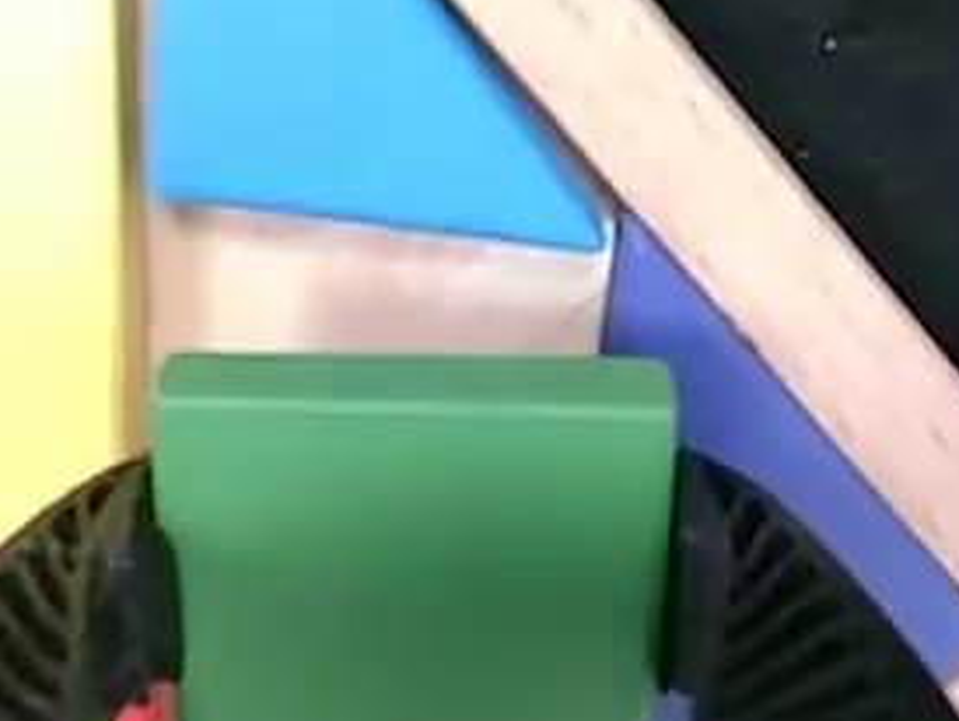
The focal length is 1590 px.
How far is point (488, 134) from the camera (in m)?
0.116
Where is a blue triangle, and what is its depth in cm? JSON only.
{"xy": [323, 12], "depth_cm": 11.4}
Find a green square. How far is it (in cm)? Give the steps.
Location: (414, 582)
Edges: (176, 589), (670, 589)
Size in pixels = 670 − 176 = 494 px
Physical size ≈ 3.7 cm
Distance from the camera = focal length × physical size / size in pixels = 1590 × 3.7 / 494 = 11.9 cm
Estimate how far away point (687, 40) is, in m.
0.118
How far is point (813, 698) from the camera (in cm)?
10.0
